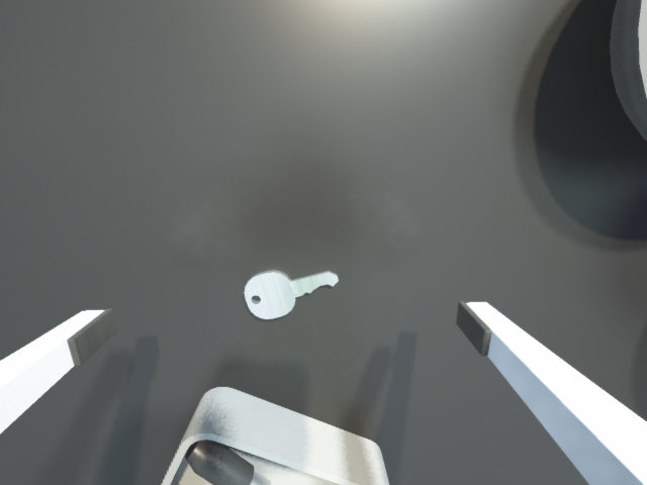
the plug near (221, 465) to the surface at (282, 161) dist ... 13.3 centimetres
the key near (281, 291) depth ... 13.2 centimetres
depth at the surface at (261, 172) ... 12.3 centimetres
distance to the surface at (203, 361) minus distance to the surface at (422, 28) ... 2.9 centimetres
